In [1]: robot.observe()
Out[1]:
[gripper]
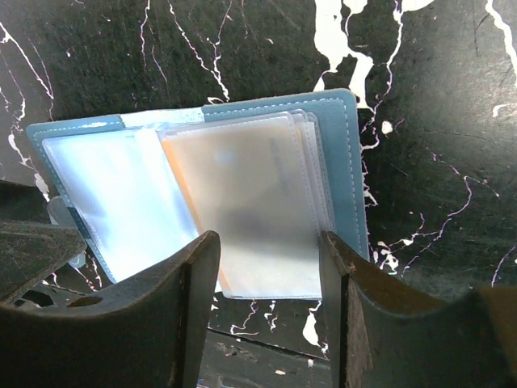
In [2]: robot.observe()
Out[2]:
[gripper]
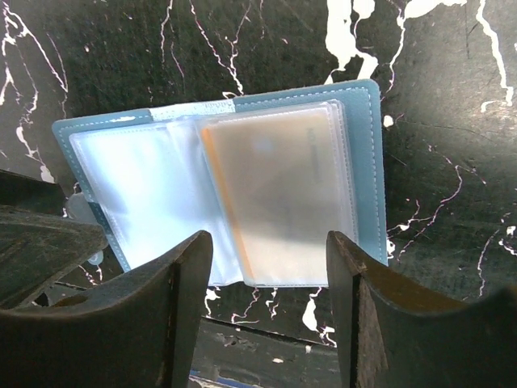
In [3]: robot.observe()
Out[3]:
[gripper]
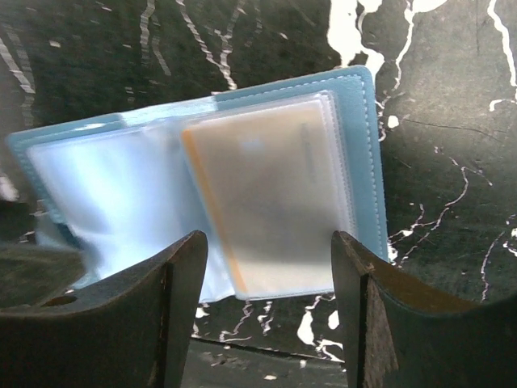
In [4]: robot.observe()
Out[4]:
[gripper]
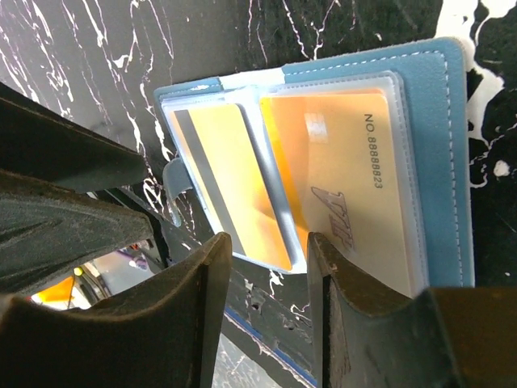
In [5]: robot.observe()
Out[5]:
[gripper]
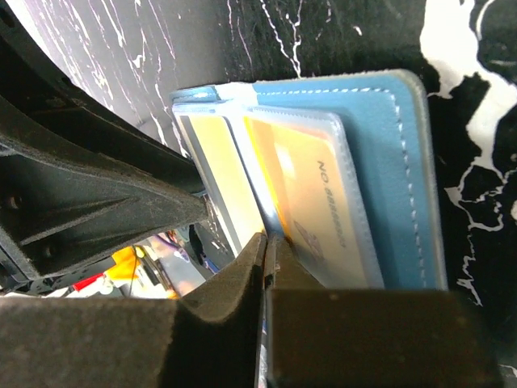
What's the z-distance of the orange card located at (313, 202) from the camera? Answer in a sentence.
In camera coordinates, the orange card located at (313, 202) has a depth of 102 mm.
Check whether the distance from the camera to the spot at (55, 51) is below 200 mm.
nope
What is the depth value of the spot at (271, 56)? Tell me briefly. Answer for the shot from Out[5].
The spot at (271, 56) sits 107 mm from the camera.
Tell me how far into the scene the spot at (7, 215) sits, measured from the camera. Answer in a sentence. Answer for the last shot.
The picture puts the spot at (7, 215) at a depth of 141 mm.
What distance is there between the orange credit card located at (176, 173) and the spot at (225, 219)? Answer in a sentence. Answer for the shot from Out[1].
Taking depth into account, the orange credit card located at (176, 173) and the spot at (225, 219) are 28 mm apart.
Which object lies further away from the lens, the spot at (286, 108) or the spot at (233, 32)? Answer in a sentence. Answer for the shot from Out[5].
Of the pair the spot at (286, 108) and the spot at (233, 32), the one farther out is the spot at (233, 32).
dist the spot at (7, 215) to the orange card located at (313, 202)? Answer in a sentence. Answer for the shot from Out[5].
The Euclidean distance from the spot at (7, 215) to the orange card located at (313, 202) measures 119 mm.
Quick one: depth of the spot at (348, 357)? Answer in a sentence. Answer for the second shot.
Relative to the camera, the spot at (348, 357) sits at a depth of 102 mm.
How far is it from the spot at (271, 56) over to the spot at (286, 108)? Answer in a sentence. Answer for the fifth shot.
Going straight from the spot at (271, 56) to the spot at (286, 108) covers 22 mm.
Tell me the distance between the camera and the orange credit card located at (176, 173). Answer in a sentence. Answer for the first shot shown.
The distance from the camera to the orange credit card located at (176, 173) comes out to 152 mm.
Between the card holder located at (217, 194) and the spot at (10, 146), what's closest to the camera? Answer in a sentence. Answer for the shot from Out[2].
Of the spot at (10, 146) and the card holder located at (217, 194), the one nearer the lens is the card holder located at (217, 194).
